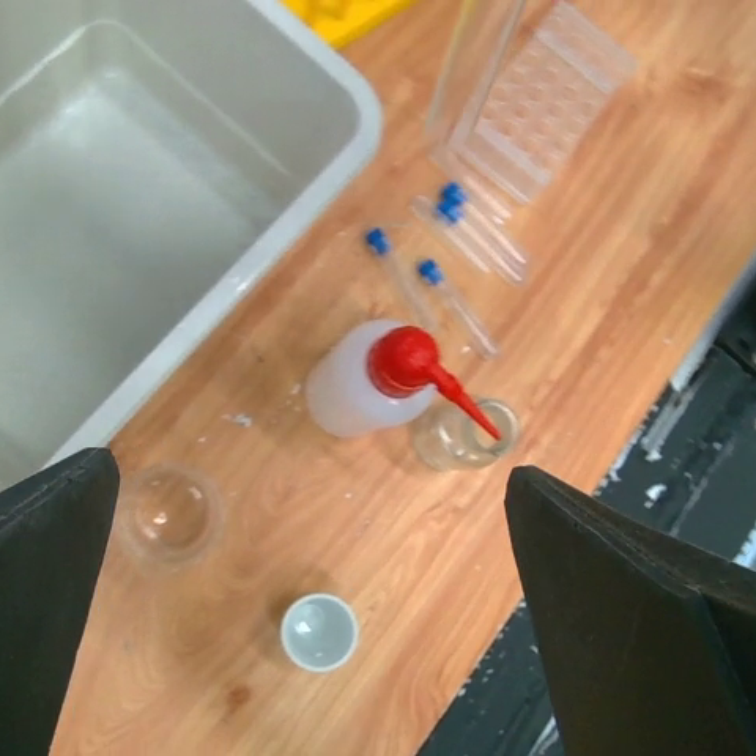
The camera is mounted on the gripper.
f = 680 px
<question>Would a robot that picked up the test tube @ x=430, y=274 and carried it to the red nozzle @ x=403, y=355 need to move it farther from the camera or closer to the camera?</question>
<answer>closer</answer>
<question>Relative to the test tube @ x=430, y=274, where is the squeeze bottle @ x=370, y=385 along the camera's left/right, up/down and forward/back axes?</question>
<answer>left: 5.4 centimetres; down: 7.8 centimetres; back: 13.0 centimetres</answer>
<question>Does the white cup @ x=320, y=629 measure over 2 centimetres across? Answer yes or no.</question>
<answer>yes</answer>
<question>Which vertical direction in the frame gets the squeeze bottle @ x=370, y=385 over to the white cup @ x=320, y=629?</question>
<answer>down</answer>
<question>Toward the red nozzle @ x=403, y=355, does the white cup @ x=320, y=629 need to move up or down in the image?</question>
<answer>up</answer>
